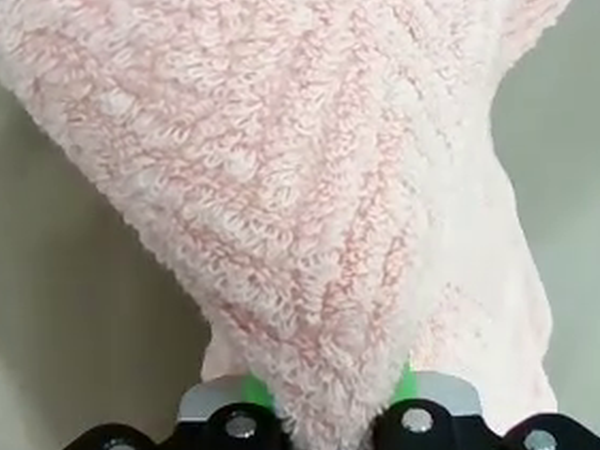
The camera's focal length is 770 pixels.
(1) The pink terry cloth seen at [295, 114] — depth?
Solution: 11.5 centimeters
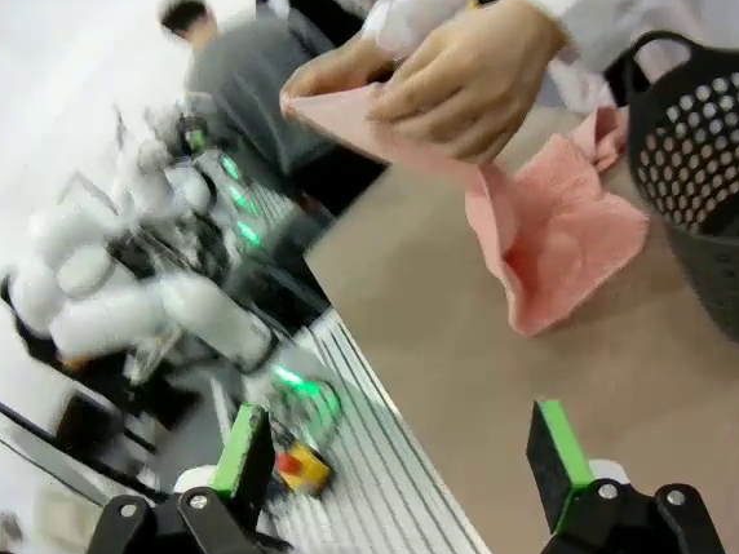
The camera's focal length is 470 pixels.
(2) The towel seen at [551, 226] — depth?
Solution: 65.3 centimeters
